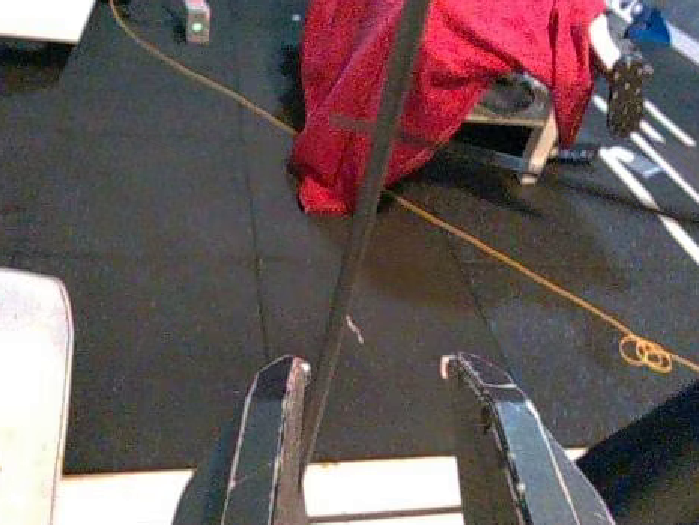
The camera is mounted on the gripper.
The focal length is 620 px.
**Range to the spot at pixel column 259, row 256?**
around 1.26 m

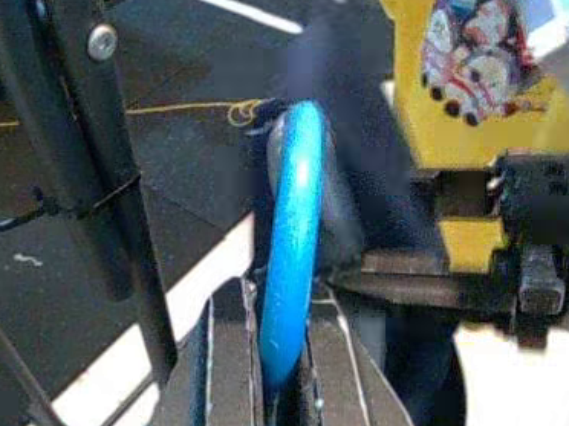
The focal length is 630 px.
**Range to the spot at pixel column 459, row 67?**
around 0.75 m

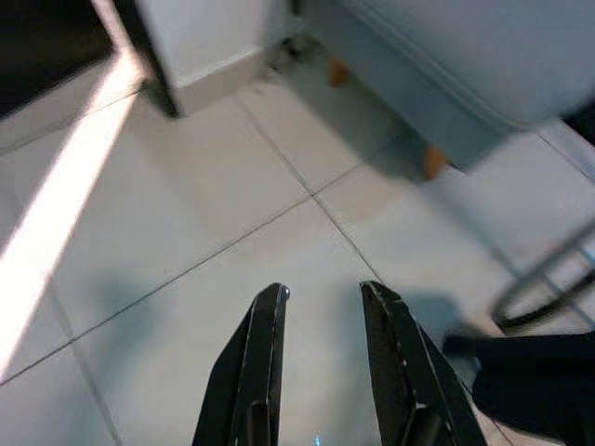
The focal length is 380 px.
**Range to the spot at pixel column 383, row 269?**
around 0.83 m

